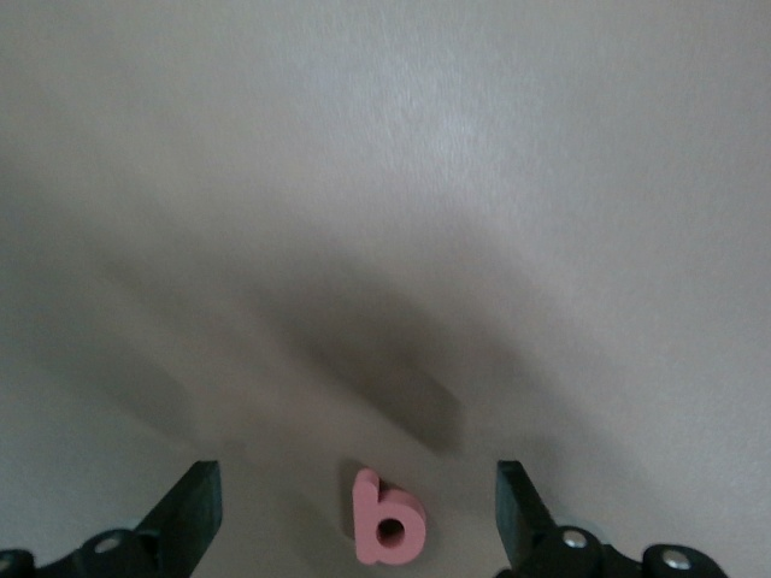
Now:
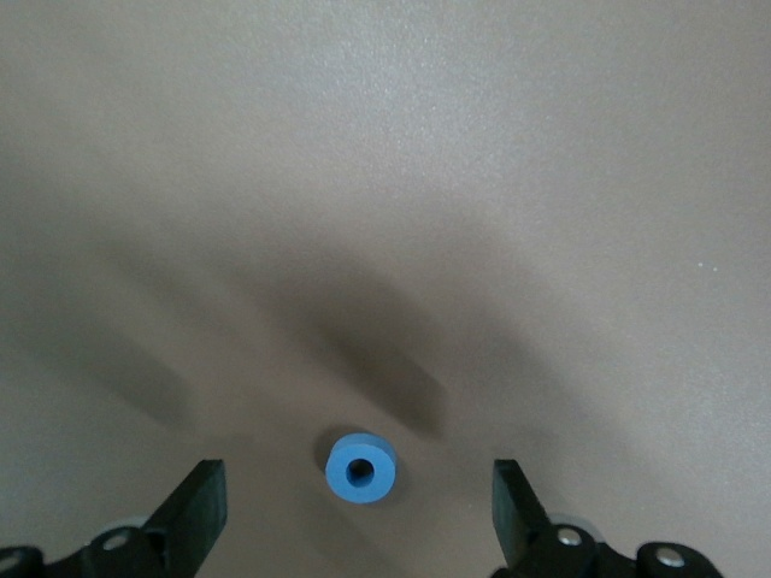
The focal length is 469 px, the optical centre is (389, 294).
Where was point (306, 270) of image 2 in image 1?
[475, 450]
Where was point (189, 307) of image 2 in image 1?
[356, 479]
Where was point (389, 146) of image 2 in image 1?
[565, 340]
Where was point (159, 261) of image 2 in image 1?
[331, 437]
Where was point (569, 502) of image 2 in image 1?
out of view
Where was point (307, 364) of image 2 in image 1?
[467, 535]
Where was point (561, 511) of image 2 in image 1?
out of view
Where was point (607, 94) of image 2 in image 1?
out of view
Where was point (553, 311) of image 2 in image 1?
[714, 495]
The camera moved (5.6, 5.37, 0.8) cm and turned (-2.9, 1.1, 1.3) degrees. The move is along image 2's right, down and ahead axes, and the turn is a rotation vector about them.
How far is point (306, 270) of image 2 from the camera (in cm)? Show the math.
In image 1: (475, 450)
Lens distortion: small
Corrected for the turn = (475, 450) rotated by (2.9, -1.1, -1.3) degrees = (468, 422)
Shift in x = 468 - 306 = 162 px
Pixels from centre = 468 - 389 = 79 px
Depth = (focal length · move right - pixels from centre · move ahead) / shift = (469 · 5.6 - 79 · 0.8) / 162 = (2626.4 - 63.2) / 162 = 2563.2 / 162 = 15.8 cm
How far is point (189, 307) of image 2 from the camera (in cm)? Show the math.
In image 1: (356, 479)
Lens distortion: small
Corrected for the turn = (356, 479) rotated by (2.9, -1.1, -1.3) degrees = (351, 453)
Shift in x = 351 - 189 = 162 px
Pixels from centre = 351 - 389 = -38 px
Depth = (focal length · move right - pixels from centre · move ahead) / shift = (469 · 5.6 - (-38) · 0.8) / 162 = (2626.4 - (-30.4)) / 162 = 2656.8 / 162 = 16.4 cm
